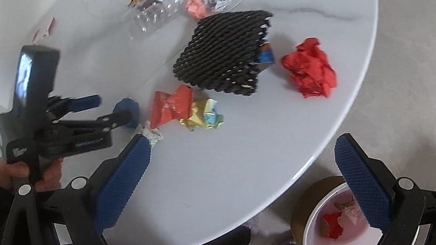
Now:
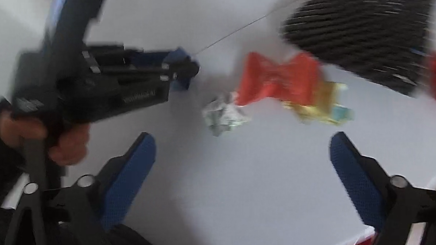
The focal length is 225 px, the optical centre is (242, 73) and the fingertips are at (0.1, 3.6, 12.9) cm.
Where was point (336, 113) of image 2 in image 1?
[211, 120]
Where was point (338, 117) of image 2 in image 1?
[214, 122]
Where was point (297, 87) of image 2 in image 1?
[180, 108]
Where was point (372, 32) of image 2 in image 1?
[220, 59]
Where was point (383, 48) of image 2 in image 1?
[226, 68]
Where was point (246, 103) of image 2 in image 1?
[157, 126]
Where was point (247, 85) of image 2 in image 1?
[155, 113]
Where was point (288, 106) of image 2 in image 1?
[183, 122]
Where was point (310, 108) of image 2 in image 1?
[194, 120]
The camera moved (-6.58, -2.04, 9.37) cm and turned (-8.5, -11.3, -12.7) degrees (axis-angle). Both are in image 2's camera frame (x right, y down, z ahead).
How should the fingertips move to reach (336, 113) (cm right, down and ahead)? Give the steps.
Match in image 1: (211, 120)
Lens distortion: too large to triangulate
Depth ≈ 16.7 cm
Right of the camera ≈ 7.5 cm
Down from the camera ≈ 3.2 cm
From the fingertips = (right, down, depth) − fingertips = (7.5, 3.2, 16.7) − (0.1, 3.6, 12.9) = (7.4, -0.4, 3.8) cm
Would the fingertips close on that exact spot? no
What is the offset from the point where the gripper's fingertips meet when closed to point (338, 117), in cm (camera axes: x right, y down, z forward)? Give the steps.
Match in image 1: (214, 122)
Lens distortion: too large to triangulate
Depth ≈ 16.9 cm
Right of the camera ≈ 7.8 cm
Down from the camera ≈ 3.6 cm
From the fingertips = (right, down, depth) − fingertips = (7.8, 3.6, 16.9) − (0.1, 3.6, 12.9) = (7.7, 0.0, 4.0) cm
Would the fingertips close on that exact spot? no
